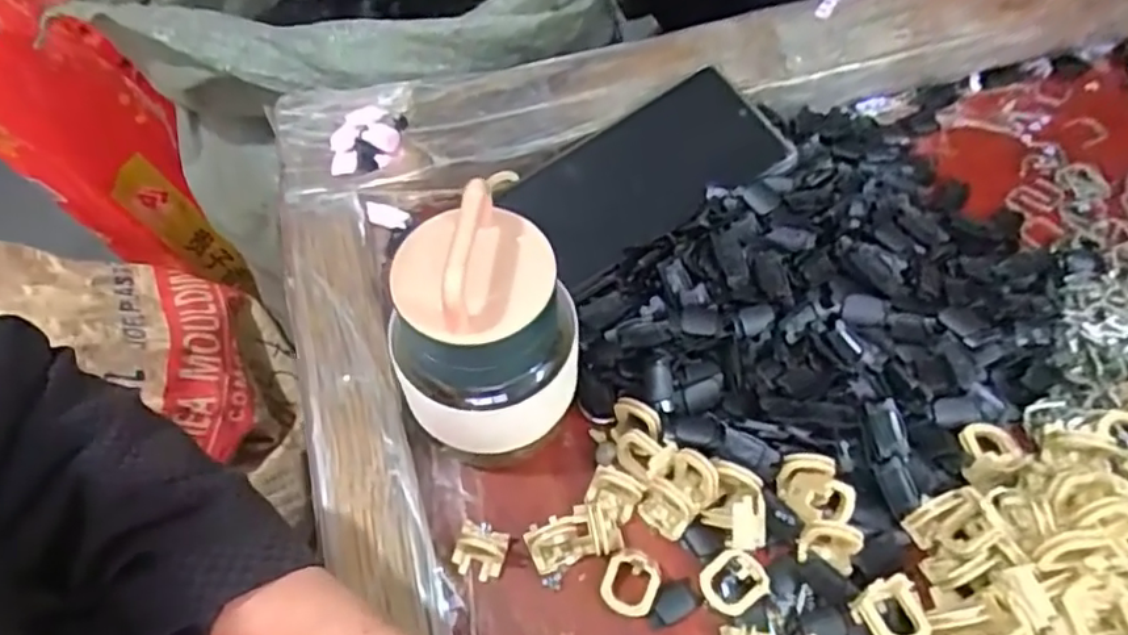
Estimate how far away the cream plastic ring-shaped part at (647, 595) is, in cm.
30.3
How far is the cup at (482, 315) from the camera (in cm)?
29.1
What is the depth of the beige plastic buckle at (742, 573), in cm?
29.8
